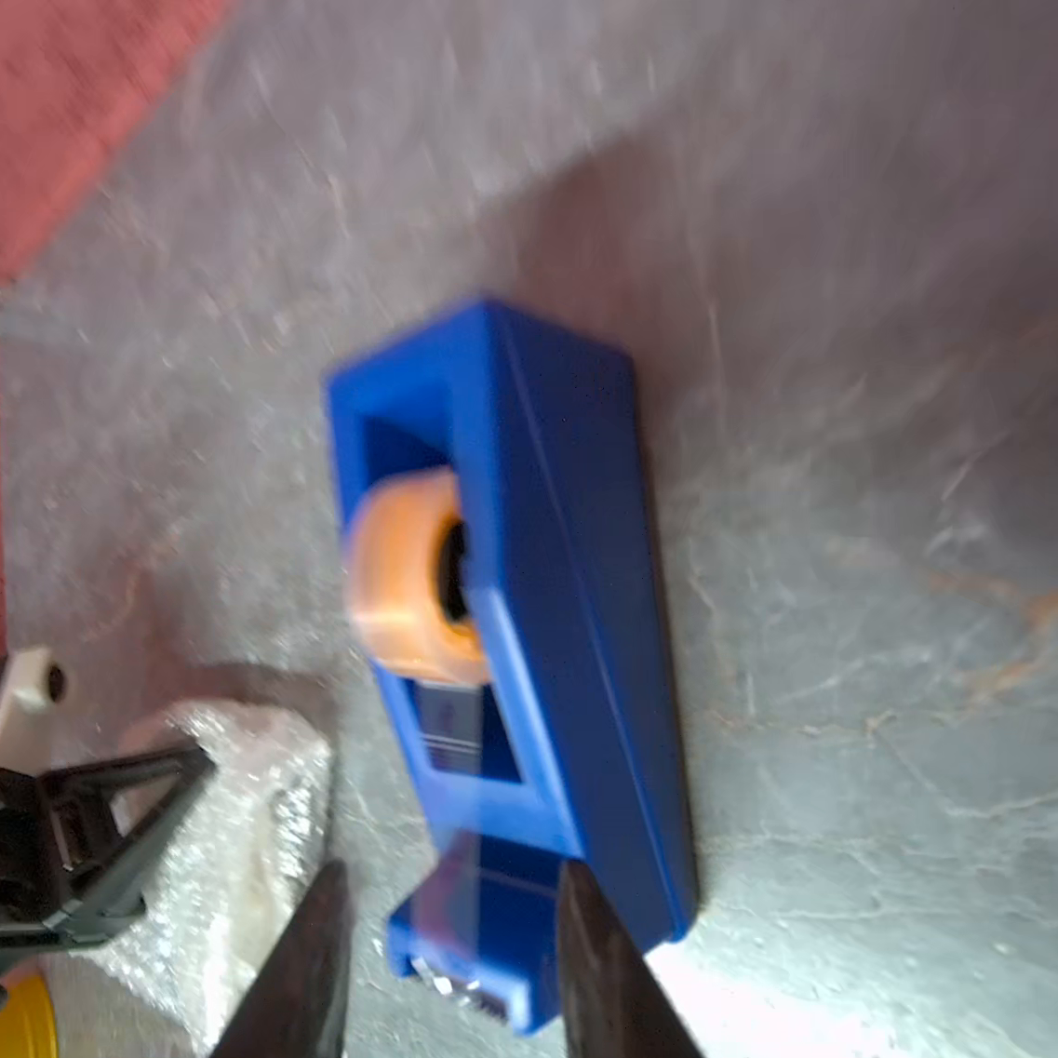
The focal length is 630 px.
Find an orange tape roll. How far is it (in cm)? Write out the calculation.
Pixel: (407, 541)
Opposite edges: (347, 594), (458, 576)
Size in the image = √((458 - 347)² + (594 - 576)²) = 112 px
Actual size ≈ 2.6 cm
Depth = focal length · actual size / size in the image = 630 · 2.6 / 112 = 14.6 cm
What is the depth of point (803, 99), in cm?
15.2
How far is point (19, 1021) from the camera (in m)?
0.533
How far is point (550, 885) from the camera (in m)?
0.148
